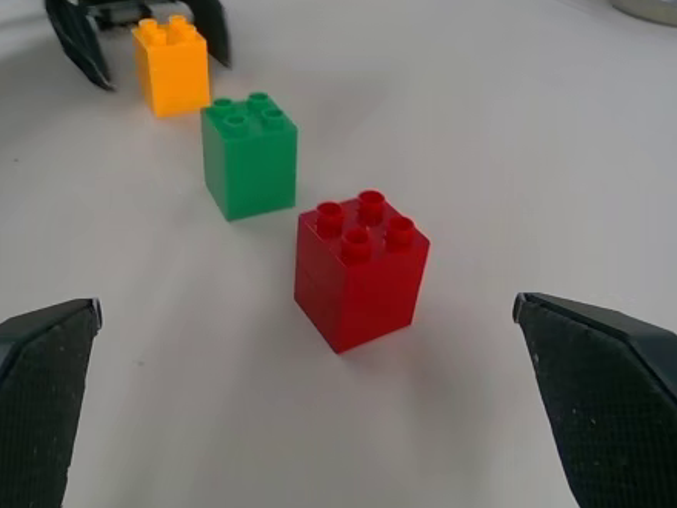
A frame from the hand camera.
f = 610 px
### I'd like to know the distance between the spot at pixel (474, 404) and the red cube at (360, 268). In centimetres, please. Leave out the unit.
5.6

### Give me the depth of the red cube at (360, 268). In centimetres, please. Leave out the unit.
18.2

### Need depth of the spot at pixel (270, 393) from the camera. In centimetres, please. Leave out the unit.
18.8

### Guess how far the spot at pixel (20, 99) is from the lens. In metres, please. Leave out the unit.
0.324

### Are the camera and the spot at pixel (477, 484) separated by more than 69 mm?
yes

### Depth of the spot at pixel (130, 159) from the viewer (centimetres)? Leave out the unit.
28.7

